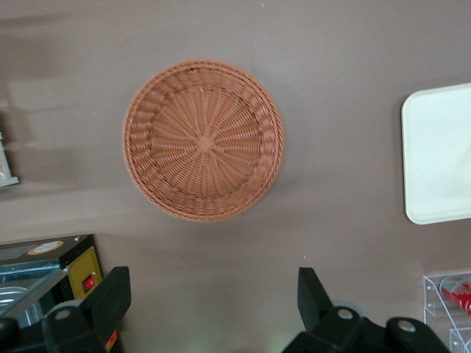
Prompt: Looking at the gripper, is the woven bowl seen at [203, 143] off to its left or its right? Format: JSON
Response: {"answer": "left"}

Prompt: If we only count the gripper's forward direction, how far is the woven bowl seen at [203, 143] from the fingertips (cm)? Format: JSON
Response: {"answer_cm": 40.8}

